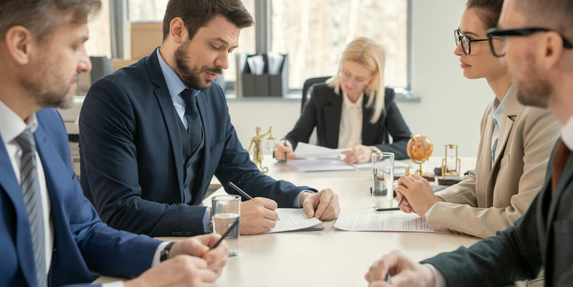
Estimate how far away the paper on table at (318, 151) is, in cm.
304.7
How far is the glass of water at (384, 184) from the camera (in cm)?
188.7
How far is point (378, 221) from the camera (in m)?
1.657
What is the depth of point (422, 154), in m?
2.586
